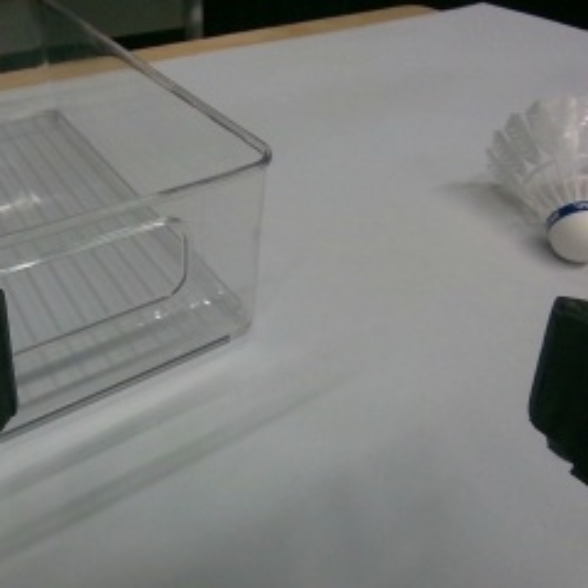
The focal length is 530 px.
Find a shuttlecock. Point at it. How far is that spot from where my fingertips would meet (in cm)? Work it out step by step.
Where the fingertips would meet: pixel (271, 324), depth ≈ 11.2 cm
Shuttlecock: pixel (564, 175), depth ≈ 25.7 cm
Ahead = object depth − fingertip depth = 25.7 − 11.2 = 14.5 cm
Right of the fingertips ≈ 15.8 cm
Down from the fingertips ≈ -6.4 cm
Straight-line distance = √(ahead² + right² + down²) = √(14.5² + 15.8² + (-6.4)²) = 22.4 cm
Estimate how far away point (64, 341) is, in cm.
19.5
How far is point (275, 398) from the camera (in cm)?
19.3
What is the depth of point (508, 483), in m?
0.170
